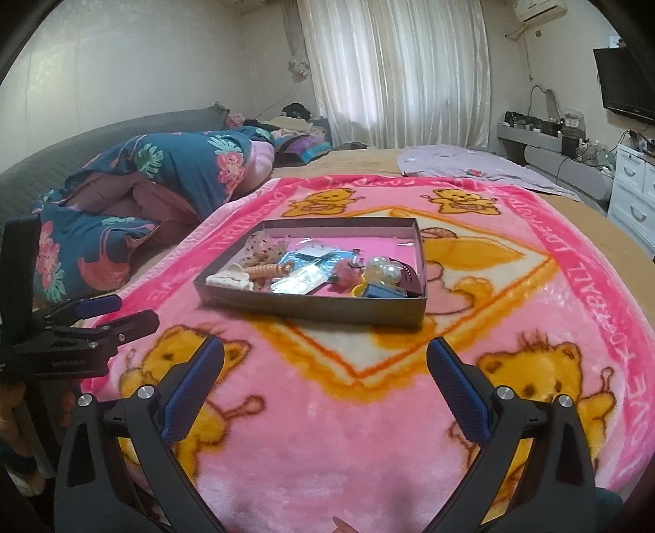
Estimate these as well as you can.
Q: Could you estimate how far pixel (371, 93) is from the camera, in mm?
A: 2211 millimeters.
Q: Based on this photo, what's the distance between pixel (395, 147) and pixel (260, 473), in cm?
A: 291.6 centimeters
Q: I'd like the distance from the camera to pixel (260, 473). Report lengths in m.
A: Maybe 0.141 meters.
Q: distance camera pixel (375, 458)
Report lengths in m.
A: It's 0.144 meters away.
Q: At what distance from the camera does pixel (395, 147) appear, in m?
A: It's about 2.491 meters away.
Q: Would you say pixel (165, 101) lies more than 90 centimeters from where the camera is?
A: yes
